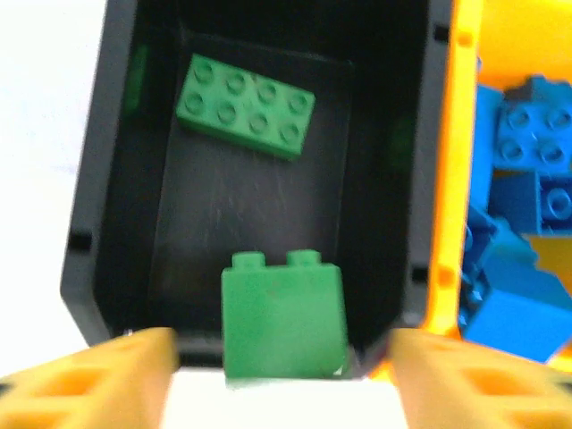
**How far back from the lens is the flat green brick seen at (246,106) (cm)?**
17.3

**How far back from the lens is the spot at pixel (145,383) (cm)?**
8.2

**How far back from the lens is the black bin seen at (108,224) (cm)?**
11.4

**How far back from the lens is the spot at pixel (249,48) (cm)?**
19.4

**How far back from the lens is the spot at pixel (287,66) (cm)?**
19.7

